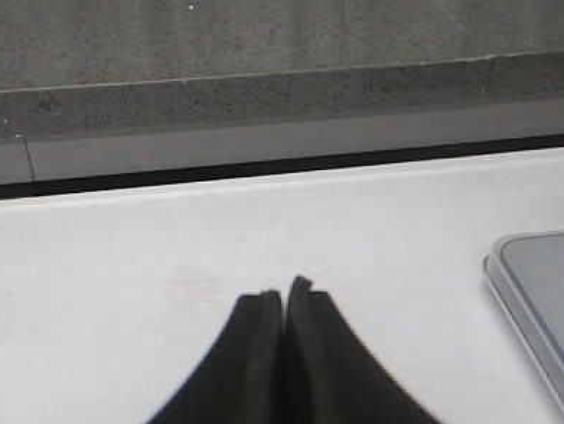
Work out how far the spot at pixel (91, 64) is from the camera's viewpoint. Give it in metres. roughly 0.557 m
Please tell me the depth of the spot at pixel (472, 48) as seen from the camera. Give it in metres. roughly 0.579 m
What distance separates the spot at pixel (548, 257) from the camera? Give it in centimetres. roughly 45.7 cm
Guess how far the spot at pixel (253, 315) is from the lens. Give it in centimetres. roughly 11.3 cm
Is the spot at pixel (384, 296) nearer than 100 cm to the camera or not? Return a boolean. true
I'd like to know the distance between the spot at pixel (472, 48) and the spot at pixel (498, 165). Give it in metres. roughly 0.105 m
